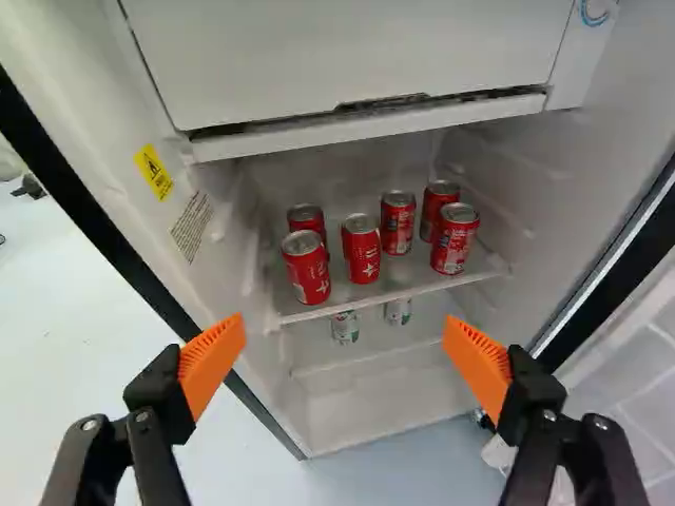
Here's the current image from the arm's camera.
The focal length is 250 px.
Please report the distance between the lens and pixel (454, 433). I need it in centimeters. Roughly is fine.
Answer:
58 cm
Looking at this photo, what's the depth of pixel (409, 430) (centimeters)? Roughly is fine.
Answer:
59 cm
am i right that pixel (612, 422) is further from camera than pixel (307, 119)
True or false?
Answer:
false
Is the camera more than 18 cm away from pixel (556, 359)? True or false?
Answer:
true
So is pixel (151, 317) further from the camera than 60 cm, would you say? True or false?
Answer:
true
